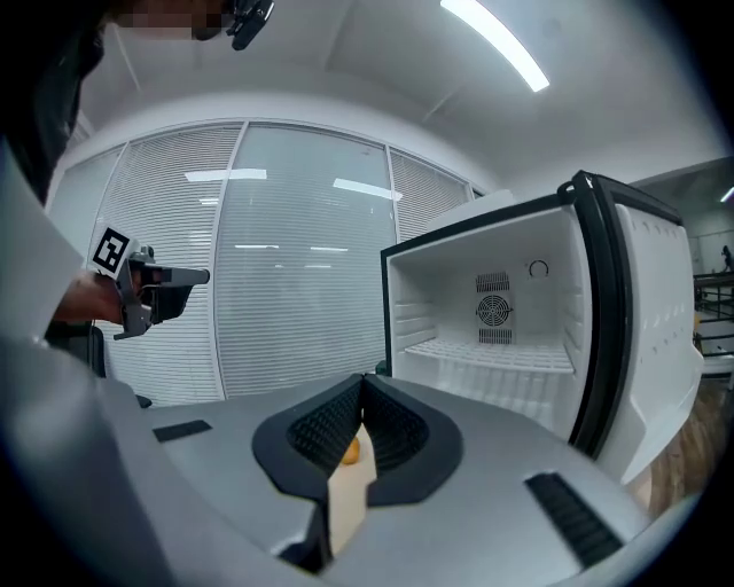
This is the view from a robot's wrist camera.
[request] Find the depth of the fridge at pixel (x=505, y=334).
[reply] Roughly 14.6 inches from the viewpoint.
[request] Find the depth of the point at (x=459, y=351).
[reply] Roughly 14.1 inches from the viewpoint.
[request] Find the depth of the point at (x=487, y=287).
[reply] Roughly 16.2 inches from the viewpoint.
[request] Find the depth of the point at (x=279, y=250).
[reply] Roughly 33.9 inches from the viewpoint.
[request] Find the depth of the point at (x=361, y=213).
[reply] Roughly 42.5 inches from the viewpoint.
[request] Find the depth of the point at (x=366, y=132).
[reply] Roughly 45.9 inches from the viewpoint.
